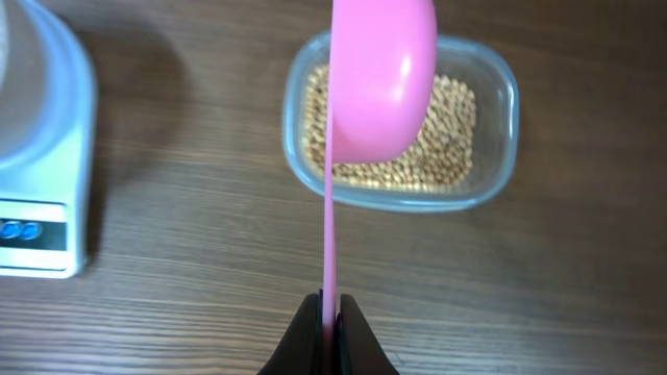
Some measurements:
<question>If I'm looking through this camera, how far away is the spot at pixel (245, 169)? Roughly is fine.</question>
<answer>11 inches</answer>
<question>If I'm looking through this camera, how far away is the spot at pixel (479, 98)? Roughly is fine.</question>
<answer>10 inches</answer>
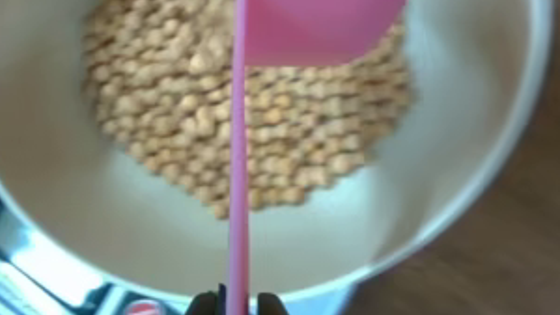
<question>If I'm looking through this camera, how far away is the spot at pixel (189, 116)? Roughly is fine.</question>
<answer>8 inches</answer>
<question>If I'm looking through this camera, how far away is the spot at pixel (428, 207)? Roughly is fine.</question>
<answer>6 inches</answer>
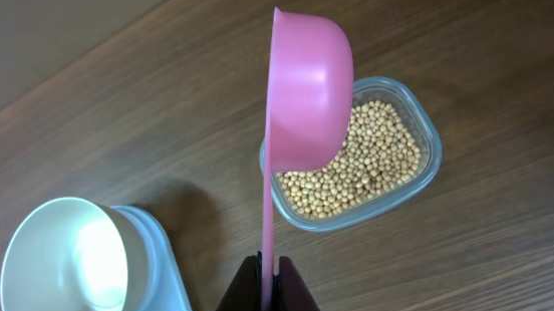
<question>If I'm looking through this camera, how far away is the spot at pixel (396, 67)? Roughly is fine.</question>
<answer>15 inches</answer>
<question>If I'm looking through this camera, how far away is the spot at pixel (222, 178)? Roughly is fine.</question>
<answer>16 inches</answer>
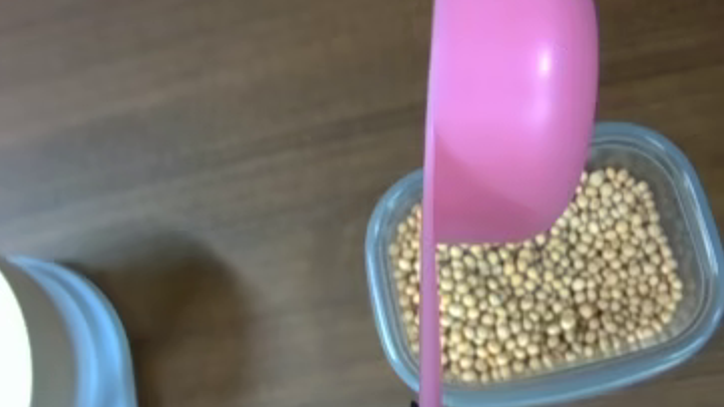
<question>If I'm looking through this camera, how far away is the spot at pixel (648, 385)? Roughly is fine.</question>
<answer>13 inches</answer>
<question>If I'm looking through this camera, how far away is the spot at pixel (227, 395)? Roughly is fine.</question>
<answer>15 inches</answer>
